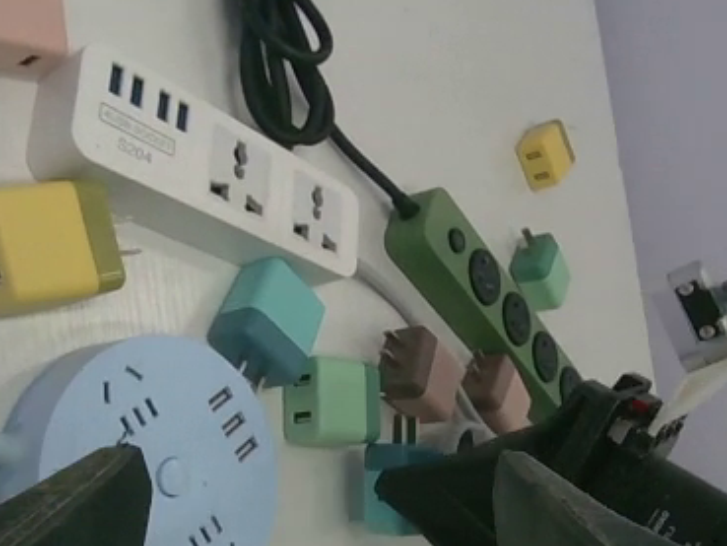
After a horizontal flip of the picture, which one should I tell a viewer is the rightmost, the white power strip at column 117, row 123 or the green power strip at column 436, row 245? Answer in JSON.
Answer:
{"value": "the white power strip"}
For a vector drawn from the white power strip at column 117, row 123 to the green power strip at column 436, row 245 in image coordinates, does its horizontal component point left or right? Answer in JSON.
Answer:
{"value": "right"}
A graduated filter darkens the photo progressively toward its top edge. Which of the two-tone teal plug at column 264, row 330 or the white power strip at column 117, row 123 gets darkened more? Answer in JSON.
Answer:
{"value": "the white power strip"}
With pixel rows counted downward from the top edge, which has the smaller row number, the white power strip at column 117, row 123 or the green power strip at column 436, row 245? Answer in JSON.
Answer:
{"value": "the white power strip"}
